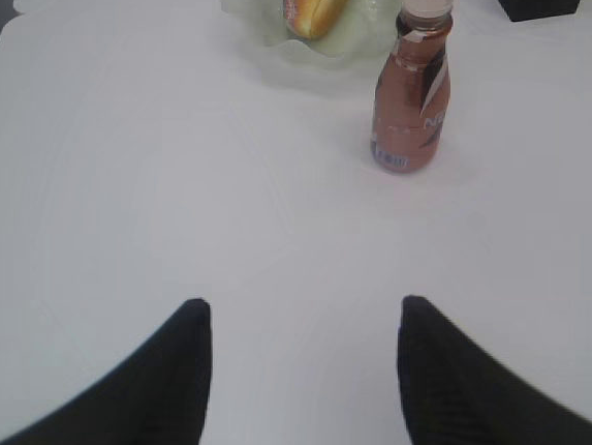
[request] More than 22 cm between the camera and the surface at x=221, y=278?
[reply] Yes.
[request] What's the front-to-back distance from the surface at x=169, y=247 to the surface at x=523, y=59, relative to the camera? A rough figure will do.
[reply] 9 cm, approximately.
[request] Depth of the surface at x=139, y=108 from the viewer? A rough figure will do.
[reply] That's 49 cm.
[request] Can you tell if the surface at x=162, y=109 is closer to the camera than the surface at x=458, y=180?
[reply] No.
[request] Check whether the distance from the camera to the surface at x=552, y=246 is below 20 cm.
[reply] No.
